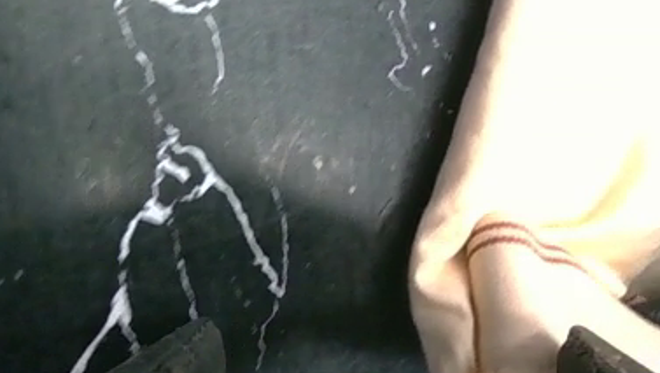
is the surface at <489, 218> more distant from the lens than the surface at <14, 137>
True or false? true
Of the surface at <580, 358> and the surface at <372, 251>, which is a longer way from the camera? the surface at <372, 251>
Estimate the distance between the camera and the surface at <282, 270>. about 15.7 cm
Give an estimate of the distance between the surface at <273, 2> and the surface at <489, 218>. about 6.5 cm
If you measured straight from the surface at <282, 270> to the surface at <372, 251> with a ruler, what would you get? about 2.2 cm
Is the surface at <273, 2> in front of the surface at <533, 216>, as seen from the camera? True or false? true
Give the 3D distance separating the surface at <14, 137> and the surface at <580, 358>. about 10.1 cm
